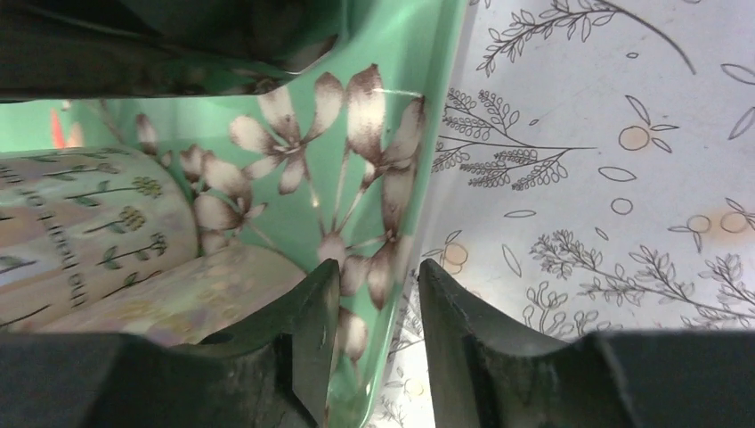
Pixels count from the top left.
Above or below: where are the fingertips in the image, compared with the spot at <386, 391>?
The fingertips appear above the spot at <386, 391> in the image.
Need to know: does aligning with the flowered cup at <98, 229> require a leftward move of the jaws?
Yes.
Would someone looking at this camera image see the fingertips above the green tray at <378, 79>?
No.
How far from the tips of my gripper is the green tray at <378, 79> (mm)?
71 mm, roughly.
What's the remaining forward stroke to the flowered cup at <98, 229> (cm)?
About 1.5 cm.
